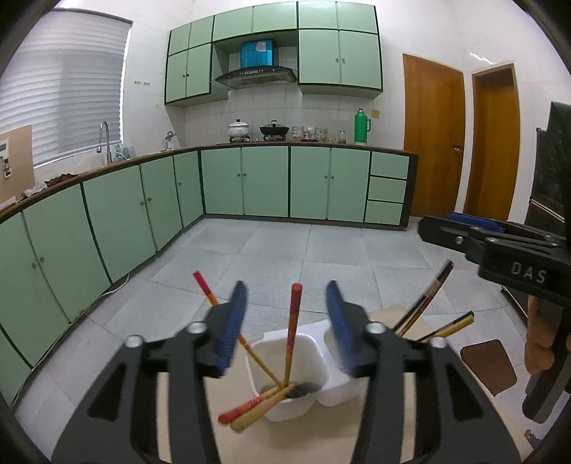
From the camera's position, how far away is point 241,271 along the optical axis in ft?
4.579

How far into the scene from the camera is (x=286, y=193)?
6.735 feet

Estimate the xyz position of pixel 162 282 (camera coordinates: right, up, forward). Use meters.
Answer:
(-0.807, -0.312, 1.238)

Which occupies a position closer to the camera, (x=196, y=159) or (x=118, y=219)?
(x=118, y=219)

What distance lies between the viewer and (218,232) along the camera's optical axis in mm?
1952

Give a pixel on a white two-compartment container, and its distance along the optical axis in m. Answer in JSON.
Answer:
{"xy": [323, 361], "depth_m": 0.182}

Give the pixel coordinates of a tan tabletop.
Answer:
(314, 443)

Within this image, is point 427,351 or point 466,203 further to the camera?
point 466,203

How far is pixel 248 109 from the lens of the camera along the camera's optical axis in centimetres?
224.6

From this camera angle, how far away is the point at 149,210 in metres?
1.385

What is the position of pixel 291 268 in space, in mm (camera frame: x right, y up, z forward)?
(30, -226, 1435)

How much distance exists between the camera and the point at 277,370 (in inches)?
8.13

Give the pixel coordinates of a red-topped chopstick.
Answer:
(293, 328)

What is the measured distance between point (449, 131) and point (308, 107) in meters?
1.752

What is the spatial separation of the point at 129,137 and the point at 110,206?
1.023 metres

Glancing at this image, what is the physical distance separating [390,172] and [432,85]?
1.432 metres

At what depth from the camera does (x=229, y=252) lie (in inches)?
64.29

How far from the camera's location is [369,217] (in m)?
1.992

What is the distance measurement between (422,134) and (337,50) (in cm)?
135.0

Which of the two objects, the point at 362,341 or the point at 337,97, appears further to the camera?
the point at 337,97
